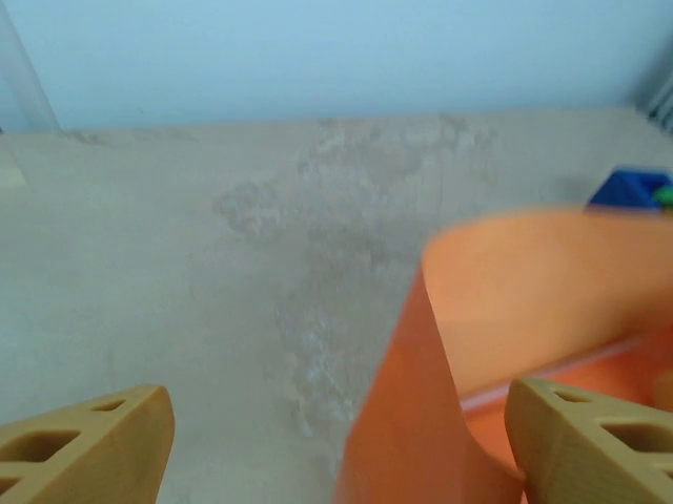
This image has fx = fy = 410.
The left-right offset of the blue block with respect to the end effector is 28.3 cm right.
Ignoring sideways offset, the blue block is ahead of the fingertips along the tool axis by 31.0 cm.
